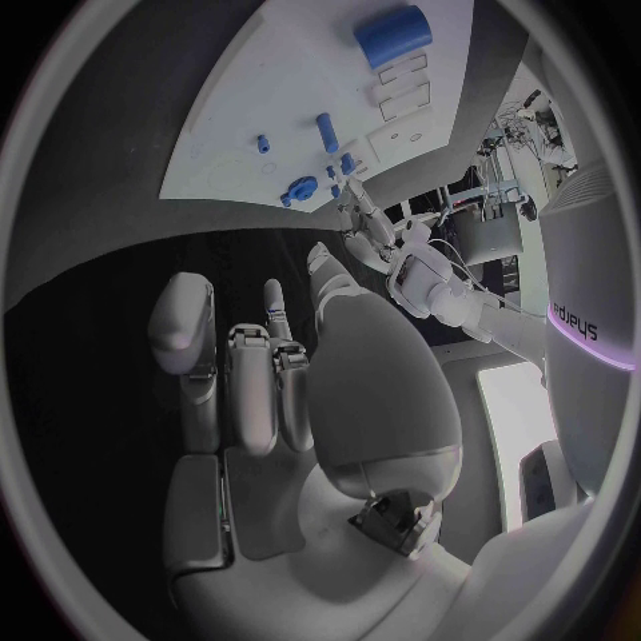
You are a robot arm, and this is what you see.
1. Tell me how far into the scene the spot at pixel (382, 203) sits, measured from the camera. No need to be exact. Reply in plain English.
The z-distance from the camera to the spot at pixel (382, 203) is 0.62 m.
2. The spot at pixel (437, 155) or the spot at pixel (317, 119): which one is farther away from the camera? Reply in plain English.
Comparing how far the spot at pixel (437, 155) and the spot at pixel (317, 119) are from the camera, the farther is the spot at pixel (437, 155).
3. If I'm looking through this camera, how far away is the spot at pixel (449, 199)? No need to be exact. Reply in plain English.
The camera sees the spot at pixel (449, 199) at a depth of 1.01 m.
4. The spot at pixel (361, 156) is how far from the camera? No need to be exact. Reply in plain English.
The spot at pixel (361, 156) sits 0.27 m from the camera.
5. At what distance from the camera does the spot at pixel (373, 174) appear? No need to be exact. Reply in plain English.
The z-distance from the camera to the spot at pixel (373, 174) is 0.35 m.
